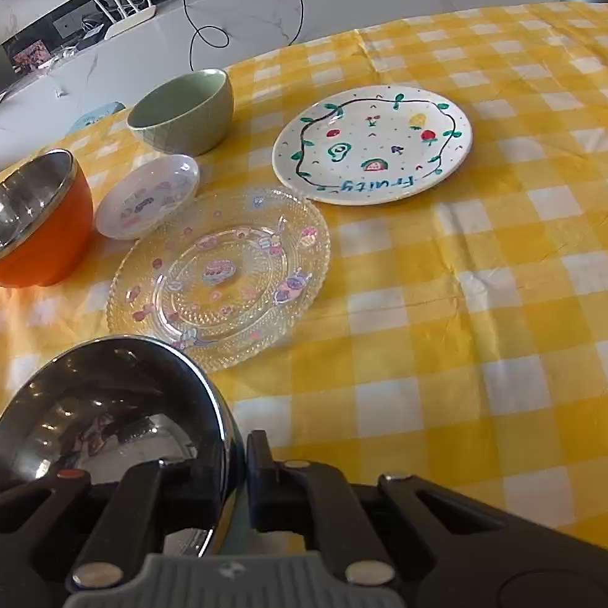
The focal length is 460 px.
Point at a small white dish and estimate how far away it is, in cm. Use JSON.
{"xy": [146, 195], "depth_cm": 36.9}
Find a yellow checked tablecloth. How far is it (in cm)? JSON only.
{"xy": [521, 317], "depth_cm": 19.5}
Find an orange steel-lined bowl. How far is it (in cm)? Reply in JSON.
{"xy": [33, 231], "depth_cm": 29.4}
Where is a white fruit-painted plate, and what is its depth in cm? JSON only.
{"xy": [373, 144], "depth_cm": 29.4}
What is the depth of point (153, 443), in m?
0.17
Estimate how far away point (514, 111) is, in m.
0.27
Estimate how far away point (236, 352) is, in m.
0.24
